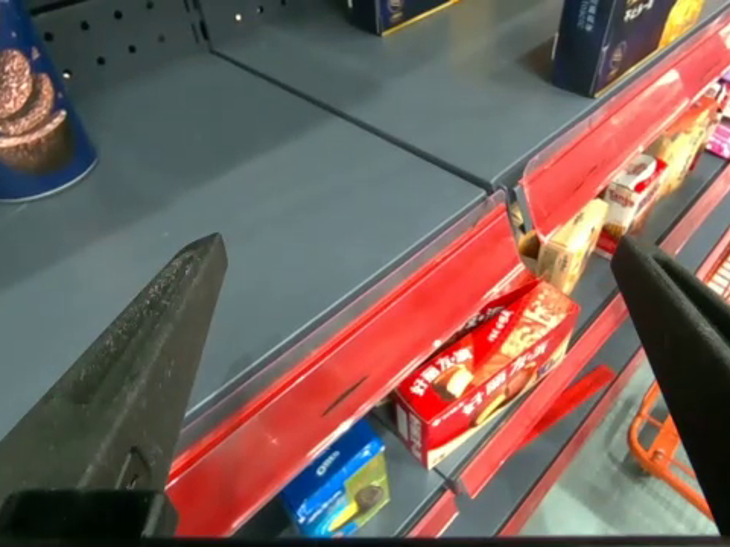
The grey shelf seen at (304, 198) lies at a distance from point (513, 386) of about 40.1 cm.
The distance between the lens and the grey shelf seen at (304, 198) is 24.0 cm.
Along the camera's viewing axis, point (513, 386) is 55.3 cm out.
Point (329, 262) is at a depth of 21.0 cm.
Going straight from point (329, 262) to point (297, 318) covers 3.1 cm.
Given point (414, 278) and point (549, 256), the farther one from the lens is point (549, 256).
